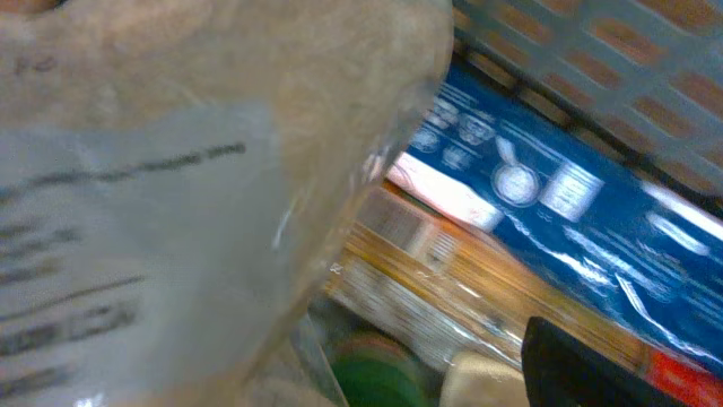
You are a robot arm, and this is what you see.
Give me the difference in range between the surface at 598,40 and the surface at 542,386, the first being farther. 6.8 cm
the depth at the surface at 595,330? 19.3 cm
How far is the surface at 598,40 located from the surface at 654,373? 17.1 cm
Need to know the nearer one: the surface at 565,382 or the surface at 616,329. the surface at 565,382
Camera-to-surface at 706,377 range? 18.9 cm
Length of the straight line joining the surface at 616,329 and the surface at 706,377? 4.9 cm
